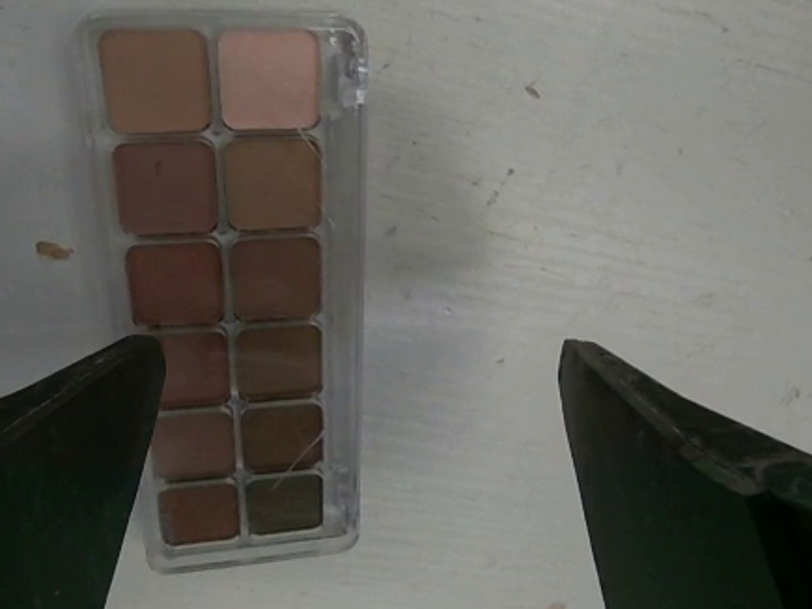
Prompt: Please check if the nude palette's width goes beyond 9.9 cm. True or false?
Response: False.

Prompt: What depth would a depth sensor at the camera report for the nude palette?
Response: Depth: 15.9 cm.

